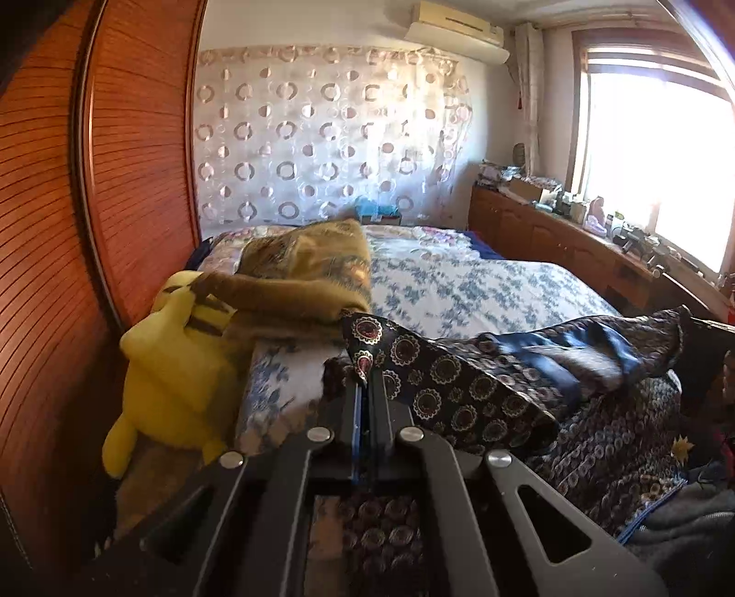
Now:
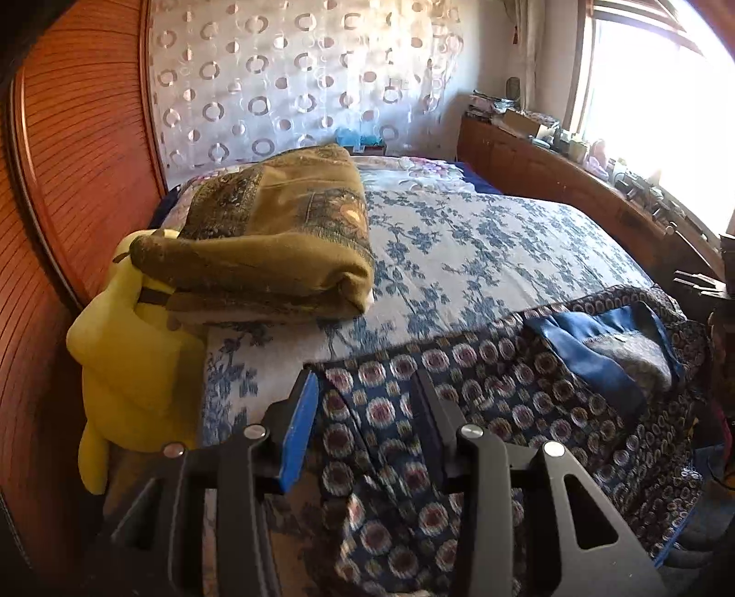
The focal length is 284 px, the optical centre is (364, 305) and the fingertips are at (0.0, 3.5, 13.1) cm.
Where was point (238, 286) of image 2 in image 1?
[281, 312]
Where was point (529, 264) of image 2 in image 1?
[497, 311]
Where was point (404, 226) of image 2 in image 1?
[401, 285]
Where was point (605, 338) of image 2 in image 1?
[548, 347]
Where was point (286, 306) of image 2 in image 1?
[312, 327]
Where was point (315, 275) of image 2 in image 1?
[332, 309]
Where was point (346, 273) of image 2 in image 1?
[353, 308]
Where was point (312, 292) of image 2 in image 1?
[330, 320]
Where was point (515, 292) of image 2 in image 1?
[480, 330]
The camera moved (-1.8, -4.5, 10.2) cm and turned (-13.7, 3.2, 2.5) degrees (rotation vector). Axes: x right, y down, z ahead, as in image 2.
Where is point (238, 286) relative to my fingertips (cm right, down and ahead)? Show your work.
Match in image 1: (281, 312)
Lens distortion: small
Corrected for the turn = (281, 312) rotated by (13.7, -3.2, -2.5) degrees = (260, 247)
Shift in y = 247 − 286 = -39 px
Pixels from centre = 247 − 305 = -58 px
Depth = (focal length × move down − pixels from centre × move ahead) ÷ shift = (284 × (-4.5) − (-58) × 10.2) ÷ (-39) = (-1278 − (-591.6)) ÷ (-39) = -686.4 ÷ (-39) = 17.6 cm
Right of the camera ≈ -8.4 cm
Down from the camera ≈ -1.3 cm
Offset = (right, down, depth) − fingertips = (-8.4, -1.3, 17.6) − (0.0, 3.5, 13.1) = (-8.4, -4.8, 4.5) cm
If I closed now, would that point be between the fingertips? no
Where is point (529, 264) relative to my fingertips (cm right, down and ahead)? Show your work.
Match in image 1: (497, 311)
Lens distortion: too large to triangulate
Depth ≈ 29.0 cm
Right of the camera ≈ 19.4 cm
Down from the camera ≈ -4.8 cm
Offset = (right, down, depth) − fingertips = (19.4, -4.8, 29.0) − (0.0, 3.5, 13.1) = (19.4, -8.3, 15.9) cm
If I closed now, would that point be between the fingertips? no
